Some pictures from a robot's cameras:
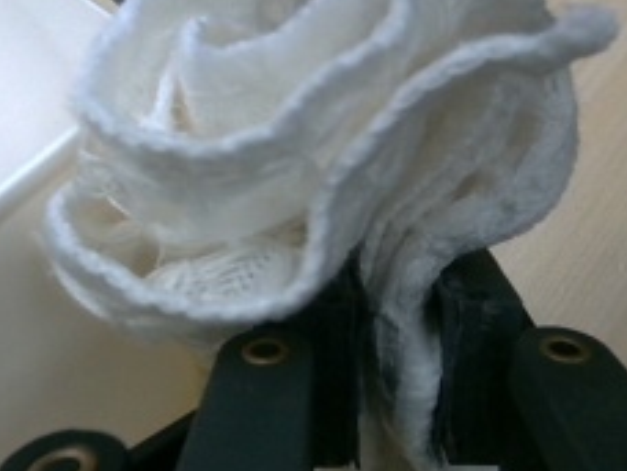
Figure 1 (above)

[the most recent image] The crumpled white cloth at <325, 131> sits 8cm from the camera.
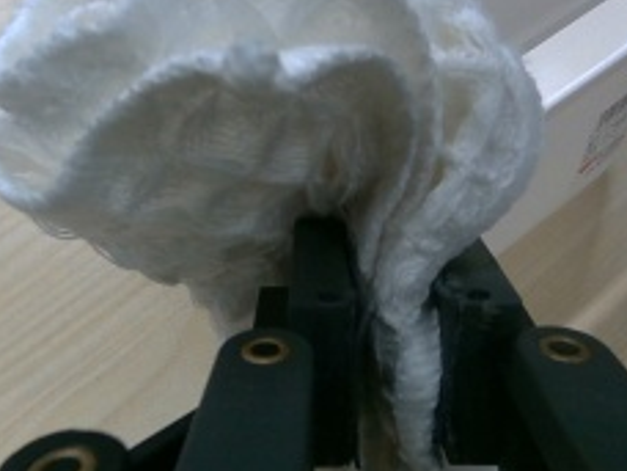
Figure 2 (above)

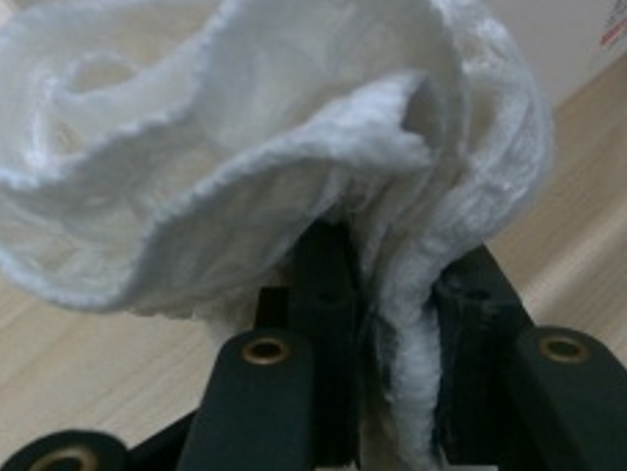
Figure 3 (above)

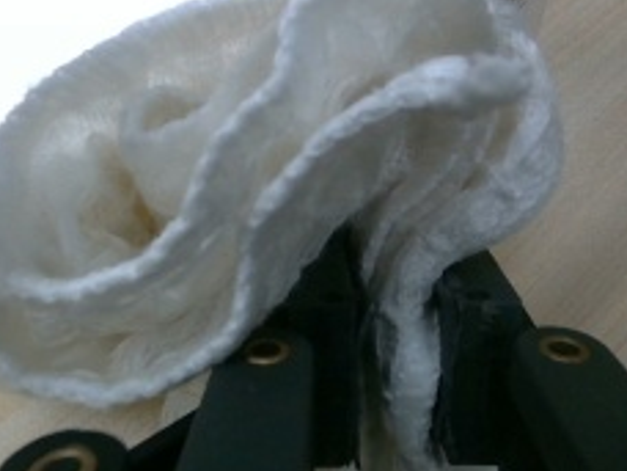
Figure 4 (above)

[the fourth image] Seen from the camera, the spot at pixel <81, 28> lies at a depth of 21cm.
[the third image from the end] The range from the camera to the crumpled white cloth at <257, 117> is 8cm.
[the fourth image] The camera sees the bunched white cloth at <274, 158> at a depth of 8cm.
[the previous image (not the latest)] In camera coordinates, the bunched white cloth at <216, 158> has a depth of 9cm.
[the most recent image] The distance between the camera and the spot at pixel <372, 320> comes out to 9cm.
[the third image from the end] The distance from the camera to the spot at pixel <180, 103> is 8cm.
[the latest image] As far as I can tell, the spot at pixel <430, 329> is 8cm from the camera.
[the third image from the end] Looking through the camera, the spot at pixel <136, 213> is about 9cm away.
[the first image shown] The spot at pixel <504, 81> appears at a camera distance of 8cm.
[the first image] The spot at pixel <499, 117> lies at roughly 8cm from the camera.
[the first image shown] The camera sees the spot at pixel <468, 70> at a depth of 8cm.
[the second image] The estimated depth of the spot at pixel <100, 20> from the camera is 8cm.
